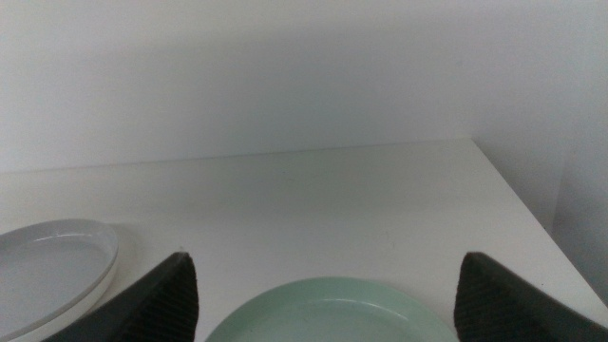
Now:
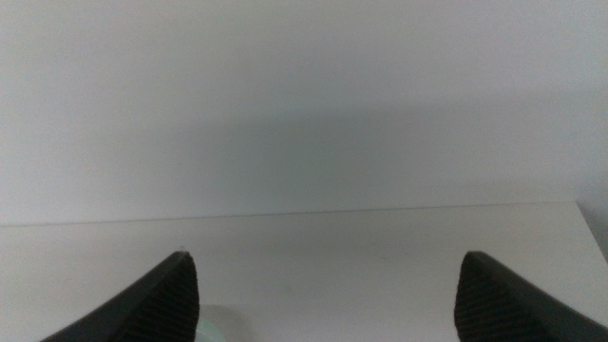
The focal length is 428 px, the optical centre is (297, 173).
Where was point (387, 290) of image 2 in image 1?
[289, 199]
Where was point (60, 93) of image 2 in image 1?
out of view
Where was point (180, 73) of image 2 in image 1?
out of view
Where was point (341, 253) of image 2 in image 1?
[248, 179]
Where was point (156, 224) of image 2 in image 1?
[55, 171]
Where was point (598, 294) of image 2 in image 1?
[486, 189]
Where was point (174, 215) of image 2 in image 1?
[76, 160]
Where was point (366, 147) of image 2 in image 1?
[274, 76]
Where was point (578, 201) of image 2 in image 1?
[470, 138]
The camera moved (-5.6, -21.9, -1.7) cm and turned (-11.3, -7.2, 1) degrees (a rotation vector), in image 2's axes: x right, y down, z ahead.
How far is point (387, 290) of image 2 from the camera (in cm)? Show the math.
In image 1: (289, 199)
Lens distortion: small
Without the rotation = (289, 199) rotated by (11.3, 7.2, -1) degrees = (343, 114)
Parallax in y = 114 - 290 = -176 px
Pixels from centre = 114 - 173 = -59 px
Depth = (focal length * move down - pixels from centre * move ahead) / parallax = (428 * (-21.9) - (-59) * (-1.7)) / (-176) = (-9373.2 - 100.3) / (-176) = -9473.5 / (-176) = 53.8 cm
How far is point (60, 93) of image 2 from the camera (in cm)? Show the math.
In image 1: out of view, so can't triangulate
Estimated depth ~ 59.5 cm
